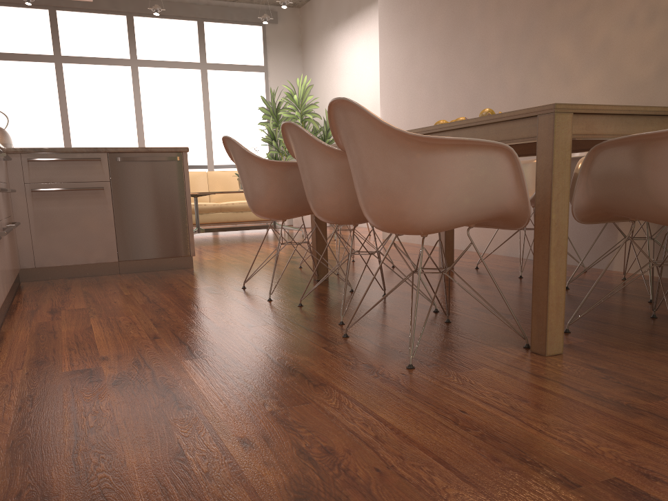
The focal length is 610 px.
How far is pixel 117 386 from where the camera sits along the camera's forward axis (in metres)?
1.84

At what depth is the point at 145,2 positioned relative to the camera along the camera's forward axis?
9.17 metres

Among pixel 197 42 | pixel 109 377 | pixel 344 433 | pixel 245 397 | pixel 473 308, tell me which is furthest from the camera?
pixel 197 42

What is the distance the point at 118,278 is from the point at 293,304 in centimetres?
177

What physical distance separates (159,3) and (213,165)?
7.86 ft

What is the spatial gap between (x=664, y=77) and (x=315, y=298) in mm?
2305

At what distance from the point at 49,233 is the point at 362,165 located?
3015mm

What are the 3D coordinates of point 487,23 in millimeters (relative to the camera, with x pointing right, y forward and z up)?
(1179, 4860, 1734)

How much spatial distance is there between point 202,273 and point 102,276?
2.33 feet

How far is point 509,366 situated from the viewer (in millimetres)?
1915

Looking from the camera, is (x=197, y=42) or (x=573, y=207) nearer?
(x=573, y=207)

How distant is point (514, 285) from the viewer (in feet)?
11.2

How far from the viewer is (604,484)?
1.14 m

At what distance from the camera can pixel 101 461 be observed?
51.7 inches

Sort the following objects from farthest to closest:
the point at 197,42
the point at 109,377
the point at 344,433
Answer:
the point at 197,42, the point at 109,377, the point at 344,433

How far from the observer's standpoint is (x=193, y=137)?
963cm

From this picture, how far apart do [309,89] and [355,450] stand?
7.78 m

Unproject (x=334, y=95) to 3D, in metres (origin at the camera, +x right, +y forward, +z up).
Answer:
(0.00, 9.22, 2.27)

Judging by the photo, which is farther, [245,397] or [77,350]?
[77,350]

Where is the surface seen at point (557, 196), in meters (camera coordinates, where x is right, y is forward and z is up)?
(0.71, 1.96, 0.17)

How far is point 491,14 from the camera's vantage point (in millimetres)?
4809

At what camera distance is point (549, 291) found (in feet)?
6.51

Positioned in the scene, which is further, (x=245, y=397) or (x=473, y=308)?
(x=473, y=308)
